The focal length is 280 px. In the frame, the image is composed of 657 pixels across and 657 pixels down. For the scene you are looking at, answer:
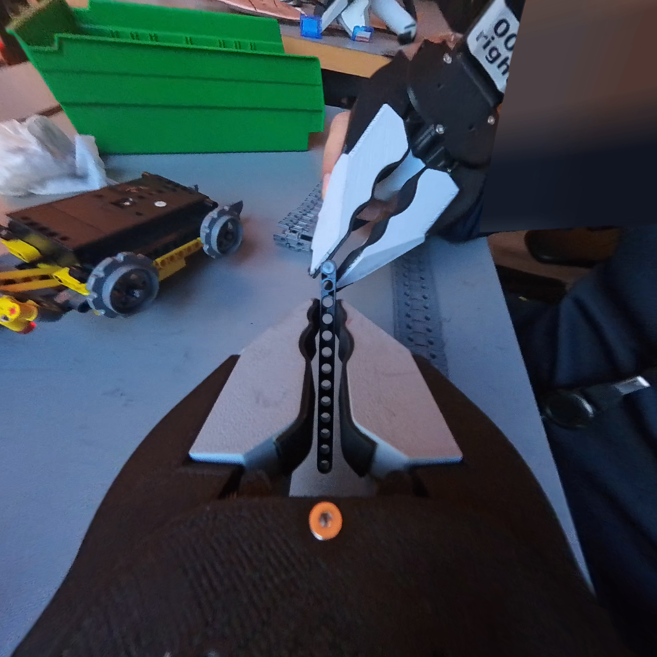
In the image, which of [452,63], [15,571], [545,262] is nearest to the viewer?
[15,571]

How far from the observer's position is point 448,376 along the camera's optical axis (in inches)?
7.80

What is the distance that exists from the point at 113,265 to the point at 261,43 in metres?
0.501

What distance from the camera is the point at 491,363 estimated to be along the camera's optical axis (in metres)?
0.217

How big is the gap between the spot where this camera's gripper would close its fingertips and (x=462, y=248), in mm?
223

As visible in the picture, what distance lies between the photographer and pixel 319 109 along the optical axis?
1.163 feet

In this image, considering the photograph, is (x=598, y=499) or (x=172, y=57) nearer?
(x=598, y=499)

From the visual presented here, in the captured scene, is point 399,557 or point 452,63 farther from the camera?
point 452,63

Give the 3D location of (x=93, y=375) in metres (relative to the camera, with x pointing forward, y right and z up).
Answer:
(0.174, -0.148, -0.030)

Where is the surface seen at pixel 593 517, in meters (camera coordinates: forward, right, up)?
(0.198, 0.190, -0.135)

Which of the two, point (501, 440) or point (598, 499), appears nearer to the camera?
point (501, 440)

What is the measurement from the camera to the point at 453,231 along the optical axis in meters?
0.296

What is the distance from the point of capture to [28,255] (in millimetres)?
169

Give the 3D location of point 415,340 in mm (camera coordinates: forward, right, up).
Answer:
(212, 67, -9)

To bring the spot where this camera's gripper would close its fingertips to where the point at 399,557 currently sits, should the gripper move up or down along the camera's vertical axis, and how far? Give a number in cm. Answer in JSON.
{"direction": "down", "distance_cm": 5.3}

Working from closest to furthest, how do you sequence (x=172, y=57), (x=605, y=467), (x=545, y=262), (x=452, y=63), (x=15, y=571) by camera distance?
(x=15, y=571) → (x=452, y=63) → (x=605, y=467) → (x=172, y=57) → (x=545, y=262)

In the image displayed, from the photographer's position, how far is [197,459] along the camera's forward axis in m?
0.064

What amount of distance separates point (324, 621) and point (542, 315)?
328 millimetres

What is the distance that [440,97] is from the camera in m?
0.158

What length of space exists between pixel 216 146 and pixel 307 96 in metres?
0.131

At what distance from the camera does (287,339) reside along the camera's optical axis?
0.334 ft

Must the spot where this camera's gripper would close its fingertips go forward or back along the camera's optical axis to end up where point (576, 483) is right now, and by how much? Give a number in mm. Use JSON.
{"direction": "forward", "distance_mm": 53}

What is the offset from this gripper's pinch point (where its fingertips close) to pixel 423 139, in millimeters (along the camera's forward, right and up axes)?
(12, 57, 98)

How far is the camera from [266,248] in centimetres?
26.5

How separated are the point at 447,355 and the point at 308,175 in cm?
28.7

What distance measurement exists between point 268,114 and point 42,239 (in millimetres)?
296

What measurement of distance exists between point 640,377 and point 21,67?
885 millimetres
